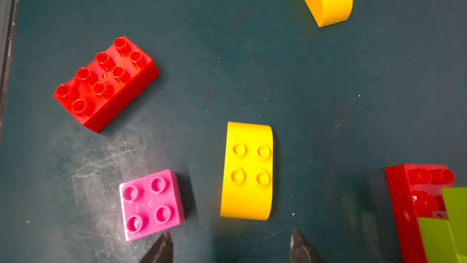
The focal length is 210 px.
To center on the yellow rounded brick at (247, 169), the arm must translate right.
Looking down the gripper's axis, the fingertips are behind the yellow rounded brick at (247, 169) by 2 inches.
